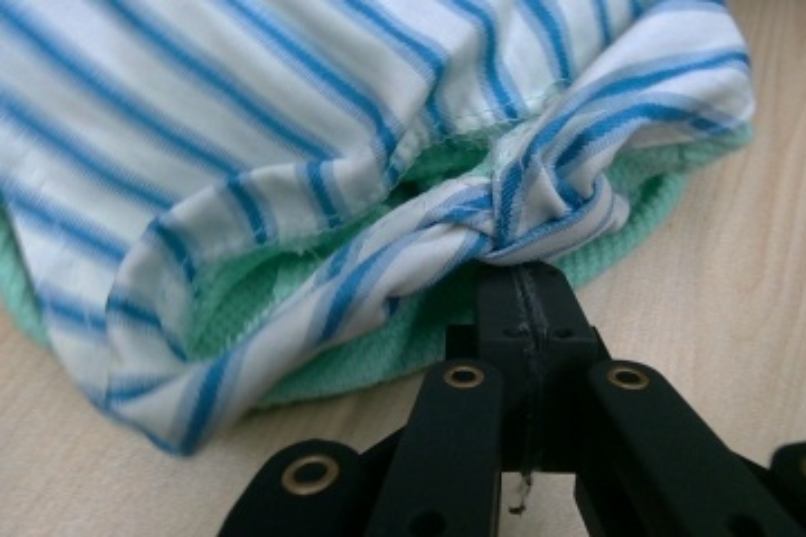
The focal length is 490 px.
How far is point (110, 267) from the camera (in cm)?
8.8
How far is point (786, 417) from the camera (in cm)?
11.9
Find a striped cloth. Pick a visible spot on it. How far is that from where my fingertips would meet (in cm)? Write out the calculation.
Where the fingertips would meet: pixel (513, 300), depth ≈ 11.4 cm
Striped cloth: pixel (216, 124), depth ≈ 9.5 cm
Ahead = object depth − fingertip depth = 9.5 − 11.4 = -1.9 cm
Right of the fingertips ≈ -6.0 cm
Down from the fingertips ≈ -3.6 cm
Straight-line distance = √(ahead² + right² + down²) = √((-1.9)² + (-6.0)² + (-3.6)²) = 7.3 cm
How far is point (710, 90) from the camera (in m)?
0.092
